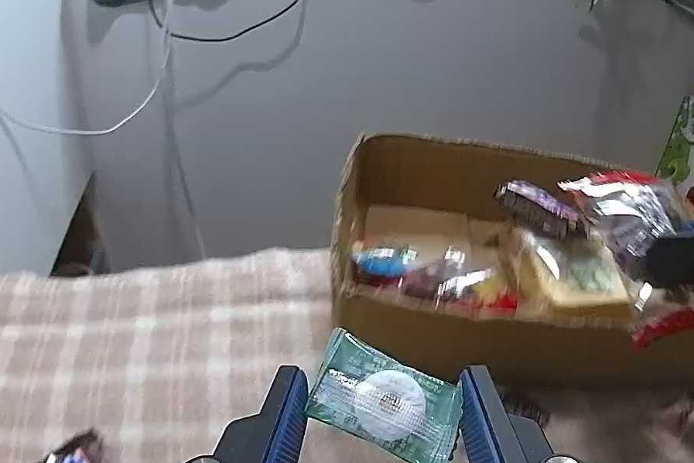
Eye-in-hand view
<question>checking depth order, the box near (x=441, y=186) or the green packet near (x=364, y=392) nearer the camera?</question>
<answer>green packet</answer>
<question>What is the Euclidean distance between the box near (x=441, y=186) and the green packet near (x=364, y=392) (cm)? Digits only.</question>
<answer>26.5</answer>
